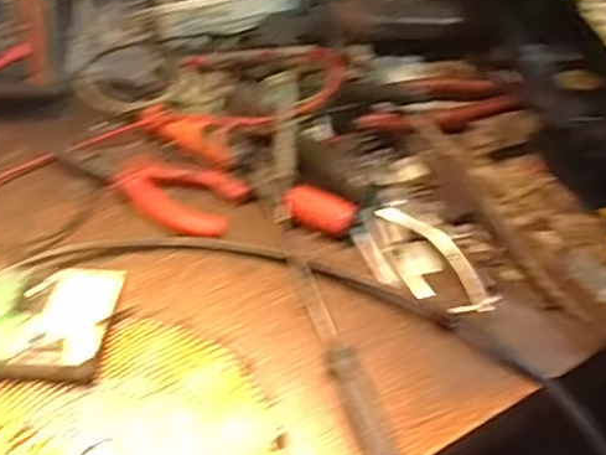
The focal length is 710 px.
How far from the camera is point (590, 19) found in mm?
456

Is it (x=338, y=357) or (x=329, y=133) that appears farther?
(x=329, y=133)

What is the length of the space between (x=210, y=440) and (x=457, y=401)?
5.48 inches

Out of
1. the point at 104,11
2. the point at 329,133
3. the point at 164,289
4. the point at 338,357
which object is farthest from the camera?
the point at 104,11

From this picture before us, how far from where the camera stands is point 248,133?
1.714ft

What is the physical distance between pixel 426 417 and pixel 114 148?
0.986ft

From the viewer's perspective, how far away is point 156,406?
384 mm

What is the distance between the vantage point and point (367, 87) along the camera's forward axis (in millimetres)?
524

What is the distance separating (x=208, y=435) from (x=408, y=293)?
0.151 m

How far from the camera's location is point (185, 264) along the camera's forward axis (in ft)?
1.518

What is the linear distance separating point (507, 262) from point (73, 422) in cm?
27.9

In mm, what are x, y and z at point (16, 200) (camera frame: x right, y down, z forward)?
(-199, -20, 502)

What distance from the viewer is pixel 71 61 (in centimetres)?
59.1

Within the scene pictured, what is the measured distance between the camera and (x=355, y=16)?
0.539 meters

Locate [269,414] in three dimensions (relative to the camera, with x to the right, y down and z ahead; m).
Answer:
(-0.017, 0.098, 0.385)

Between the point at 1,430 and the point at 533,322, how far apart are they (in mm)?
303

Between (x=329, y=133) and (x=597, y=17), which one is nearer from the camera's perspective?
(x=597, y=17)

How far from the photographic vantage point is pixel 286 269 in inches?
17.99

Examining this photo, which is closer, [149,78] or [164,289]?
[164,289]

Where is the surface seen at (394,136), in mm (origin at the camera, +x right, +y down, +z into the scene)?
(69, -69, 531)

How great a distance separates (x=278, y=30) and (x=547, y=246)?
0.301 m

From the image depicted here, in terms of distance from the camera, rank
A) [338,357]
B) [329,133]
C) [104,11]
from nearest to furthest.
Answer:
[338,357] < [329,133] < [104,11]

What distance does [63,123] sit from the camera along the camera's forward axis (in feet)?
1.788
